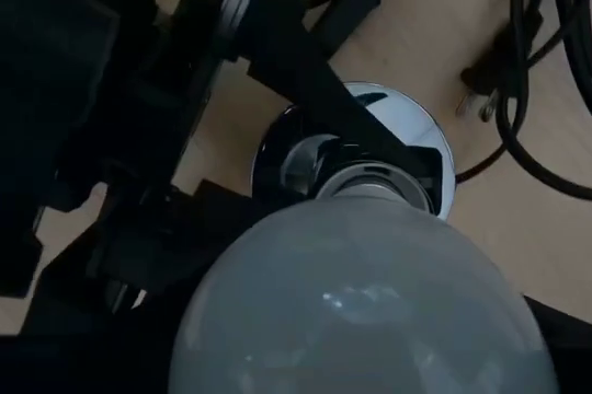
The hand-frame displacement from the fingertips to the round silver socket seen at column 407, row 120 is 4 cm to the right, 3 cm up and 8 cm forward.
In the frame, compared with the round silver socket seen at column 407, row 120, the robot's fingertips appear lower.
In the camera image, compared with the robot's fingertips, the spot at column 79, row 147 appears higher.
